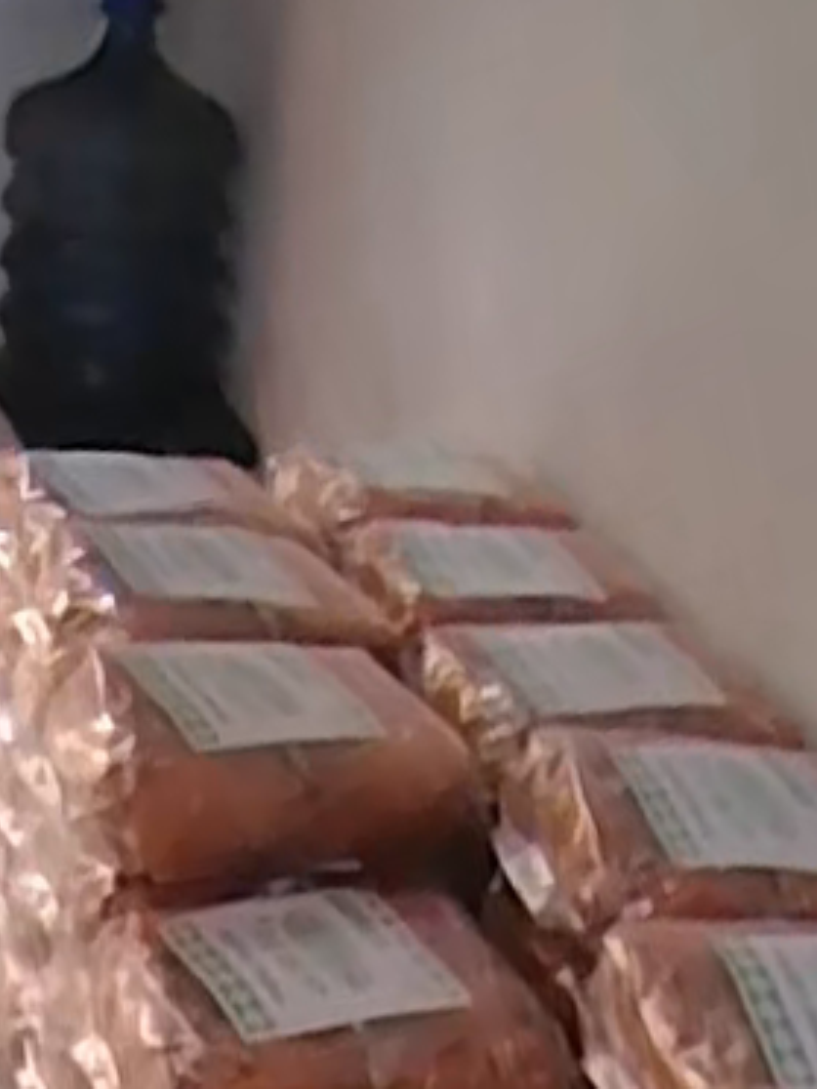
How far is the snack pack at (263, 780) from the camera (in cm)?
86.4
